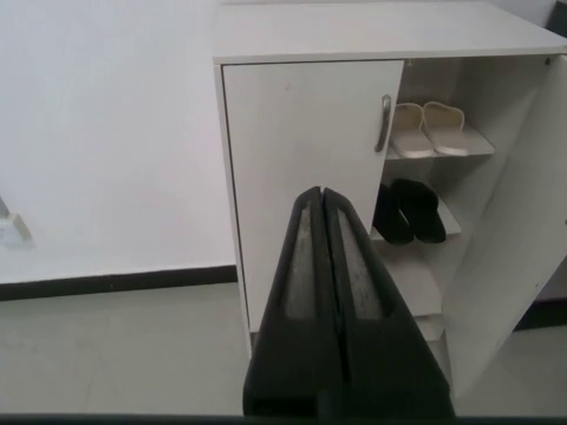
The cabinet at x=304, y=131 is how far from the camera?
515 mm
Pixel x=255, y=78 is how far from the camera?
459 mm
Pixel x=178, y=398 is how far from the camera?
848 mm
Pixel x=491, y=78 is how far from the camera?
661 mm
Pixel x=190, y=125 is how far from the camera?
774 mm
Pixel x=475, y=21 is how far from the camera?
579 mm
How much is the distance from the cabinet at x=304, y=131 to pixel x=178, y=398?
668 mm
